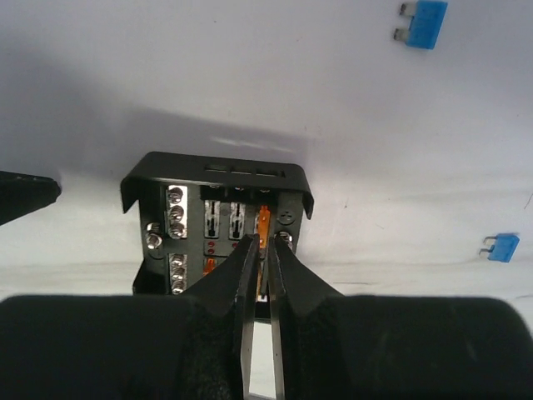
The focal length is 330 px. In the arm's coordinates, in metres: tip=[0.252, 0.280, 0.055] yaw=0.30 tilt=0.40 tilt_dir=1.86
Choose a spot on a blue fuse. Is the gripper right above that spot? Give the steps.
Blue fuse: pixel (502, 245)
Where the gripper would land: (257, 227)
Offset right in the image ≈ 0.153 m
Offset up in the image ≈ -0.034 m
Image right, in the arm's axes = (cos(yaw), sin(yaw)) = (cos(0.30), sin(0.30)) = (0.955, 0.296)
Image up, in the arm's axes = (-sin(yaw), cos(yaw)) = (-0.296, 0.955)
Move = offset right × image right + offset up × image up = 0.153 × (0.955, 0.296) + (-0.034) × (-0.296, 0.955) = (0.156, 0.013) m
New position = tip + move = (0.252, 0.280) + (0.156, 0.013) = (0.408, 0.293) m
Distance to move = √(0.156² + 0.013²) = 0.157 m
Lined up (within 0.02 m)? 0.157 ≥ 0.02, so no
